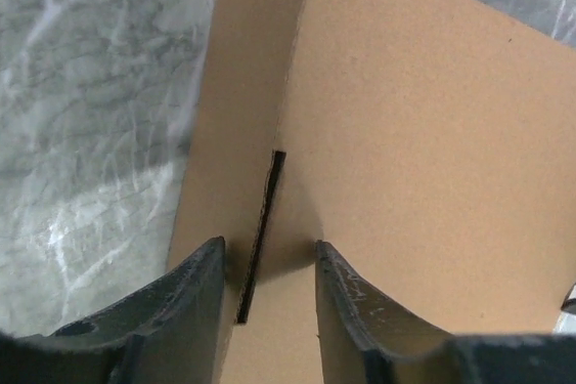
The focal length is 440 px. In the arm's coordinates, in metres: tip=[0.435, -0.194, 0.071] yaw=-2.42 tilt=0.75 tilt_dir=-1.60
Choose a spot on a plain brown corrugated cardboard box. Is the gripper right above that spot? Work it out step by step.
Plain brown corrugated cardboard box: at (459, 132)
Spot straight below the gripper: (270, 248)
Error right in the image ≈ 0.076 m
Error up in the image ≈ 0.033 m
Image right, in the arm's axes = (cos(yaw), sin(yaw)) = (cos(-2.42), sin(-2.42)) = (-0.751, -0.661)
Image up, in the arm's axes = (-sin(yaw), cos(yaw)) = (0.661, -0.751)
Move = error right × image right + error up × image up = 0.076 × (-0.751, -0.661) + 0.033 × (0.661, -0.751) = (-0.035, -0.075) m
Target = tip + move = (0.435, -0.194) + (-0.035, -0.075) = (0.400, -0.269) m
Length of the move = √((-0.035)² + (-0.075)²) = 0.083 m
Lined up (within 0.02 m)? 0.083 ≥ 0.02, so no
